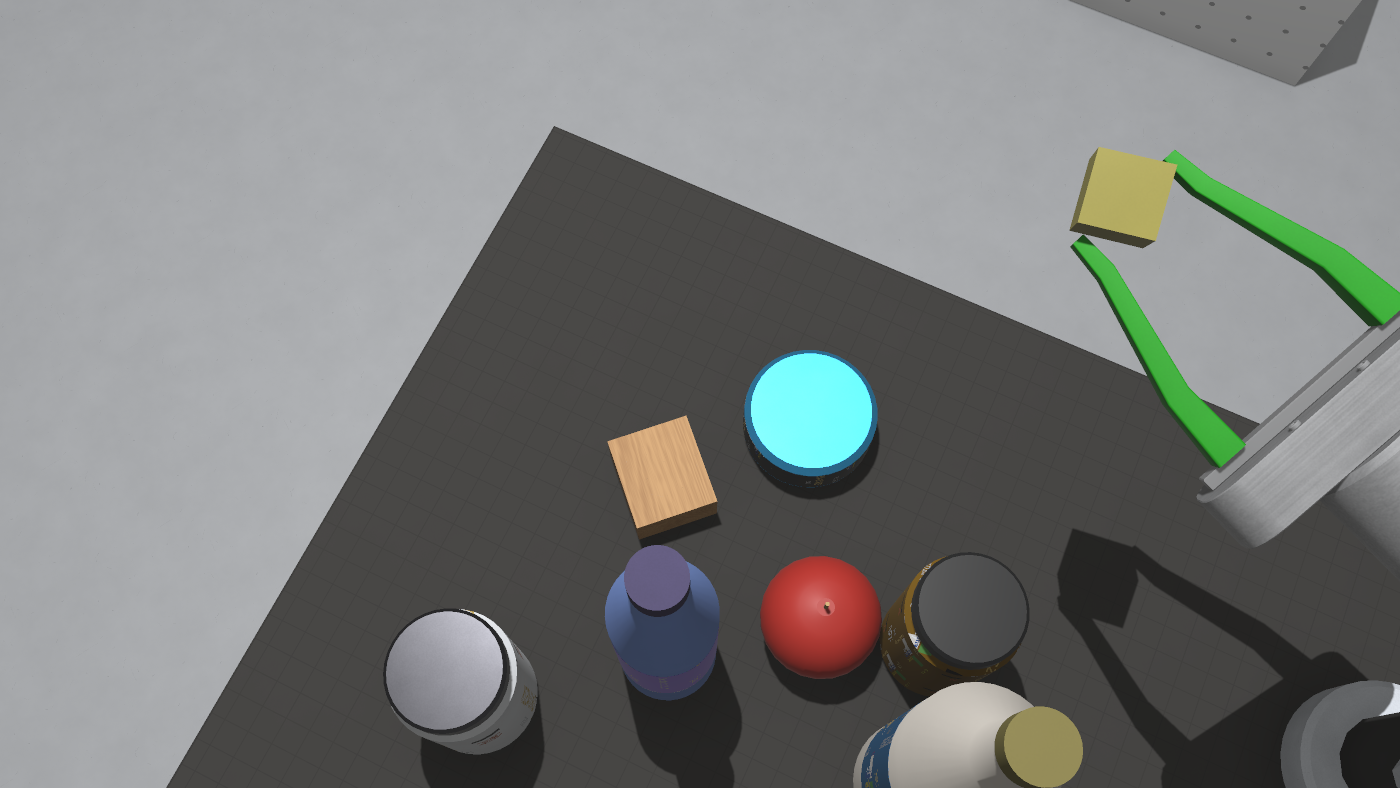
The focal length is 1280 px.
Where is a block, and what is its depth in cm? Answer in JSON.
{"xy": [1123, 197], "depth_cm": 50.9}
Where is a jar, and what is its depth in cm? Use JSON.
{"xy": [460, 681], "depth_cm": 67.3}
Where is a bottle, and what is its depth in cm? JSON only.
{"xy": [972, 743], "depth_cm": 54.6}
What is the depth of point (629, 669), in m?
0.702
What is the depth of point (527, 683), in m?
0.737
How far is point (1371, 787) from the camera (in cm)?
71.4
